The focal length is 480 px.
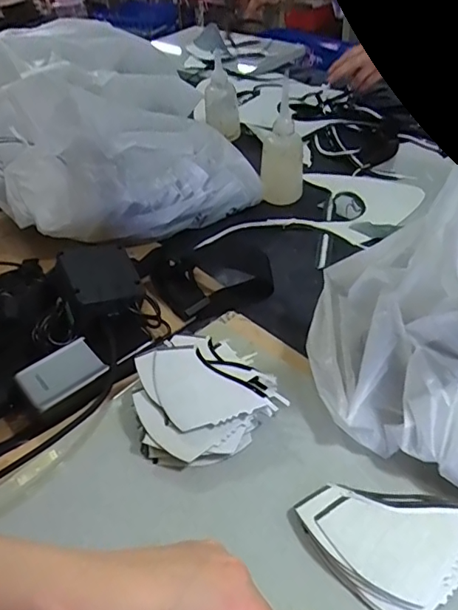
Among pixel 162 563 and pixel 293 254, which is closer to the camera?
pixel 162 563

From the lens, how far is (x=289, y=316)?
0.547 meters

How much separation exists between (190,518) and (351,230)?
0.453 metres

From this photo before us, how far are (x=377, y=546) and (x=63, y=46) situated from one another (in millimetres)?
861

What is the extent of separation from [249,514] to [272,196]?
0.486 m

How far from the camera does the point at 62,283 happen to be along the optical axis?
50.7 cm

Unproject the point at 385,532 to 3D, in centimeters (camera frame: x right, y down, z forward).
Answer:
(10.2, 14.8, 31.4)

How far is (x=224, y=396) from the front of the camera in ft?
1.239

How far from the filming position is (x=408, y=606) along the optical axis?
0.288m

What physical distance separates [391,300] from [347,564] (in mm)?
194

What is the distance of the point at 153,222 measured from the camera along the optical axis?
63.7 cm

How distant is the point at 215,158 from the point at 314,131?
316 mm

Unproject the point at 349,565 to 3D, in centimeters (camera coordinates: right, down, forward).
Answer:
(7.6, 16.3, 30.3)

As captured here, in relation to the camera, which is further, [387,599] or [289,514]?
[289,514]

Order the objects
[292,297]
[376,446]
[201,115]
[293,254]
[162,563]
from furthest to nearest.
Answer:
[201,115] > [293,254] > [292,297] > [376,446] > [162,563]

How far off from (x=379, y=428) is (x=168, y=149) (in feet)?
1.437

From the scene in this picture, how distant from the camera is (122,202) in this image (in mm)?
594

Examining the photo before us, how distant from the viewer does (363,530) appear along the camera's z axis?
31.6 cm

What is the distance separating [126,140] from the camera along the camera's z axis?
61.8cm

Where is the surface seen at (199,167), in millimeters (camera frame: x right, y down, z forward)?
(-39, -180, 631)

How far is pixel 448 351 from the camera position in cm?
36.6

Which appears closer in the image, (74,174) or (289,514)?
(289,514)

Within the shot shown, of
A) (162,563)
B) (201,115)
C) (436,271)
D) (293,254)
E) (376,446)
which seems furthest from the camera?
(201,115)
